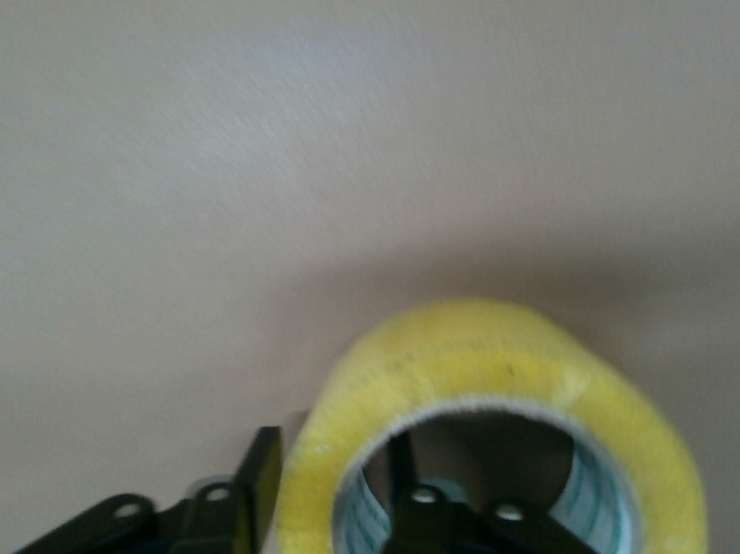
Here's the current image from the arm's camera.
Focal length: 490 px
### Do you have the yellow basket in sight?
No

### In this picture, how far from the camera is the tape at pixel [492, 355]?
Approx. 11.4 centimetres

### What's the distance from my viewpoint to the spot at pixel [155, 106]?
Approx. 16.5 centimetres

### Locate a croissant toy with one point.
The camera can't see the croissant toy from here.

